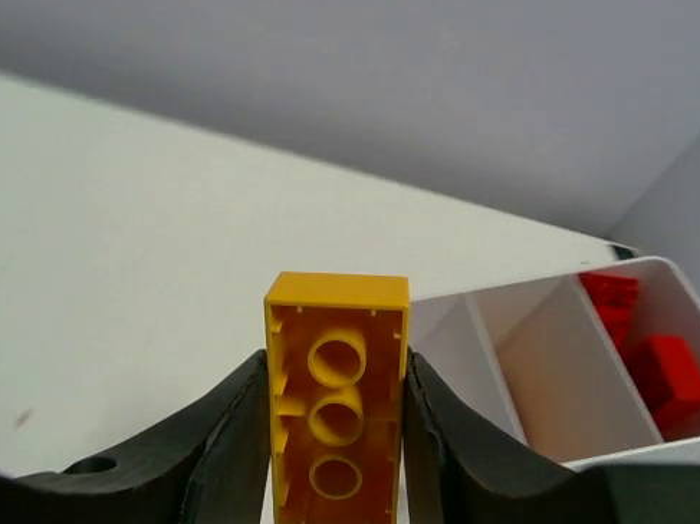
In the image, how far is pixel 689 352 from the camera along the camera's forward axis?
24.1cm

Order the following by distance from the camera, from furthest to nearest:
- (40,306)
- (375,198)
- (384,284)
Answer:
(375,198), (40,306), (384,284)

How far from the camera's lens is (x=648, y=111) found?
0.502m

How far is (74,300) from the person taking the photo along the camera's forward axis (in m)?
0.297

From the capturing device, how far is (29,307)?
285 millimetres

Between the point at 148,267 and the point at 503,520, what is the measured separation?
0.312 m

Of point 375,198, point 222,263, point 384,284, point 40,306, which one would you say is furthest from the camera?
point 375,198

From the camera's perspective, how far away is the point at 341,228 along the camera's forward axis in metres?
0.416

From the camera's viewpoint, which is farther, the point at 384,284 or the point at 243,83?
the point at 243,83

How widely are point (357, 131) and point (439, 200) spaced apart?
0.093 m

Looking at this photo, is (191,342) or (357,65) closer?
(191,342)

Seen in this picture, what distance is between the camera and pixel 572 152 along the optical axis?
1.740 ft

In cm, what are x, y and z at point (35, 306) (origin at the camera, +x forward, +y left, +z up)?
(28.6, 16.0, -2.3)

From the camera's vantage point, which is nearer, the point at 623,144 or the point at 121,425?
the point at 121,425

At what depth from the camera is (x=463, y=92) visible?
0.478 meters

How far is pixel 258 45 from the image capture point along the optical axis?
0.440 meters

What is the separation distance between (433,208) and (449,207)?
0.018 metres

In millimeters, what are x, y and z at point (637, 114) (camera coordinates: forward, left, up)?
(504, -257, 132)

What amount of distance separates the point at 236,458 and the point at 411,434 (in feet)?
0.125

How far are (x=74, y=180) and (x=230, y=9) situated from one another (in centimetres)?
17.0

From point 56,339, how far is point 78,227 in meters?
0.079

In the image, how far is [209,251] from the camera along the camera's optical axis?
35.4 centimetres

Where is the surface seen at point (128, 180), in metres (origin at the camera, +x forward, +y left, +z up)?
(0.371, 0.143, 0.053)
